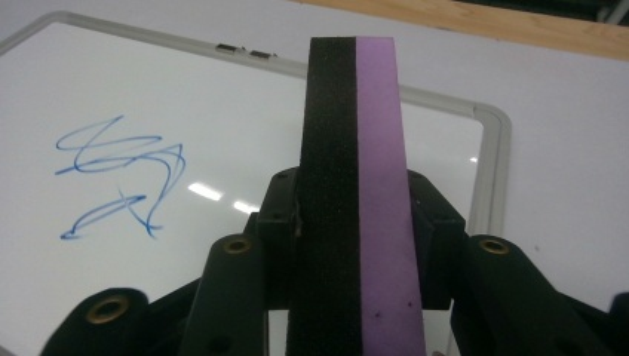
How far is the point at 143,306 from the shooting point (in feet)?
0.19

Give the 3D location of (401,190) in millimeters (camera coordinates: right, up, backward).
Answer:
(24, -3, -86)

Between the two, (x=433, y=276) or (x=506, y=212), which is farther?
(x=506, y=212)

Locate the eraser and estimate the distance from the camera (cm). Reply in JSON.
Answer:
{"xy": [356, 184], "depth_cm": 8.7}

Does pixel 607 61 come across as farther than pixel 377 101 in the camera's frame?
Yes

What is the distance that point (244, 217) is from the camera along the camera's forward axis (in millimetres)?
193

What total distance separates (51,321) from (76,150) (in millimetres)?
118

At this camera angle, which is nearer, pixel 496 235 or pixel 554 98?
pixel 496 235

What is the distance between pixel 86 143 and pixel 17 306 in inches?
4.41

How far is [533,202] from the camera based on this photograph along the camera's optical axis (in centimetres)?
19.8

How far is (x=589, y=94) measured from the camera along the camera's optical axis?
0.25m

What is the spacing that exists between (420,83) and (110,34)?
0.29 m

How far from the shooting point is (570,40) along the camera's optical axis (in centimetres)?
31.6

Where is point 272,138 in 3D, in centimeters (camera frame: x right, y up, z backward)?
(-2.9, 2.8, -22.6)

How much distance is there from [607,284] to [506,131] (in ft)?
0.34

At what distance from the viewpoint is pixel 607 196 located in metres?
0.20

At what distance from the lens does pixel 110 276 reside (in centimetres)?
17.6

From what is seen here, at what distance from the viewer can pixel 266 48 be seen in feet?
0.98
